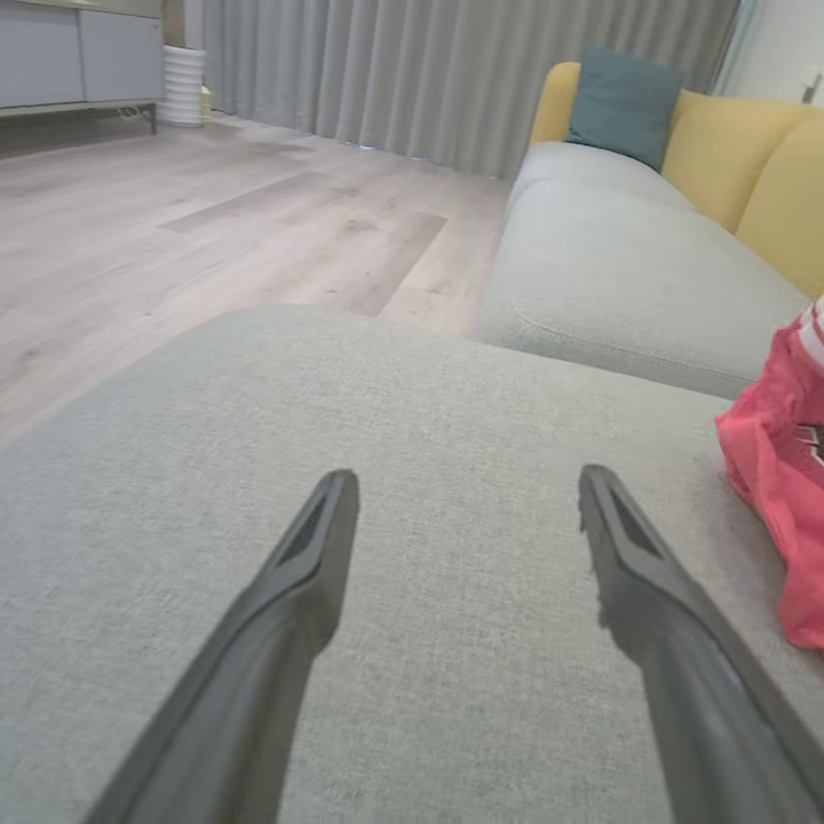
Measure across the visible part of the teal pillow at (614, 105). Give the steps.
Real size ≈ 41.6 cm
Opposite edges: (577, 96), (669, 119)
Apparent size = √((669 − 577)² + (119 − 96)²) = 95 px
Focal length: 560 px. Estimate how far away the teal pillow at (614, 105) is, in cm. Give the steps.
Depth = focal length × real size / apparent size = 560 × 41.6 / 95 = 245.2 cm
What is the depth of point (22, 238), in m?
1.35
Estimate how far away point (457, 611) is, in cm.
23.7
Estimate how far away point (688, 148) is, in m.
2.14
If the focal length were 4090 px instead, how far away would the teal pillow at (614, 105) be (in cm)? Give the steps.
Depth = focal length × real size / apparent size = 4090 × 41.6 / 95 = 1791.0 cm
